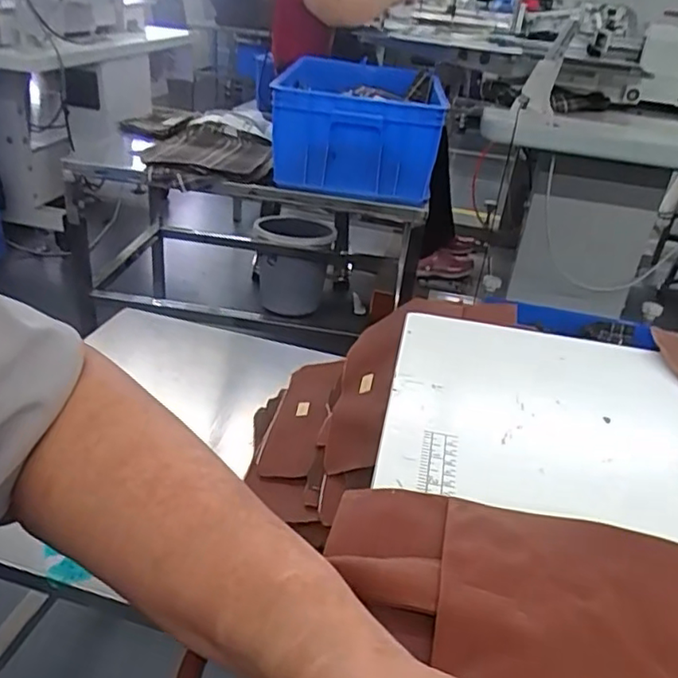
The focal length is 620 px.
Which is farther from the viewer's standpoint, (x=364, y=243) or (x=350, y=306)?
(x=364, y=243)

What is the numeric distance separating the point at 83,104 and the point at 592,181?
5.509 feet

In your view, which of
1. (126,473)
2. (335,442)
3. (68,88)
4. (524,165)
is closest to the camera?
(126,473)

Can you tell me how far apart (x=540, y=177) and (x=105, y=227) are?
72.52 inches

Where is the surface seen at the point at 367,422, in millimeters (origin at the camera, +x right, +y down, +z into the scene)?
(32, 95, 702)

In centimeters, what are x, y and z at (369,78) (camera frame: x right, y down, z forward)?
(8.2, -70.2, 166.6)

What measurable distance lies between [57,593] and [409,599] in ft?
1.48

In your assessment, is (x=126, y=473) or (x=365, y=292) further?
(x=365, y=292)

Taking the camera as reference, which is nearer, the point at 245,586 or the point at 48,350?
the point at 245,586

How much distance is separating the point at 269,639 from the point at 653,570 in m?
0.21

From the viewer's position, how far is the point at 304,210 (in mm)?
2107

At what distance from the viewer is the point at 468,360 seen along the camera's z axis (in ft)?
1.73

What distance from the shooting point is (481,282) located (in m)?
2.04

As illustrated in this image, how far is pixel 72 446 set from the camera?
0.951 ft

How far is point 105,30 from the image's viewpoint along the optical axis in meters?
2.34

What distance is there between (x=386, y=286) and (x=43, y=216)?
1.24 m

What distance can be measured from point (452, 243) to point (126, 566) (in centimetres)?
216.0

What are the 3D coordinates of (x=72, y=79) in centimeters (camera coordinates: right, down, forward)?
(-91.6, -89.4, 212.9)

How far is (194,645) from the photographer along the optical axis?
265mm

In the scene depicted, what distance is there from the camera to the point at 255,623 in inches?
9.01

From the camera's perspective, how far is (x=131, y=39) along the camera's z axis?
242.7cm

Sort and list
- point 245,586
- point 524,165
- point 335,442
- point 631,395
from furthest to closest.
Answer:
1. point 524,165
2. point 335,442
3. point 631,395
4. point 245,586

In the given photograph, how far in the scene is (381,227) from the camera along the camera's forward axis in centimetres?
268.6
